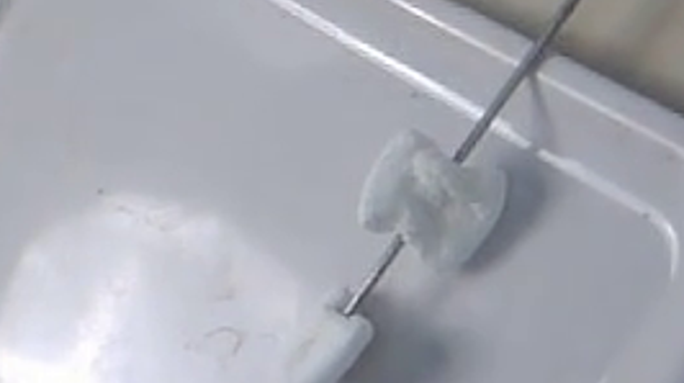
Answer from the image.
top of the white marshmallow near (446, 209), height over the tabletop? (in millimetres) about 19 millimeters
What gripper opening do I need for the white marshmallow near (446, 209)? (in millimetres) about 20 millimeters
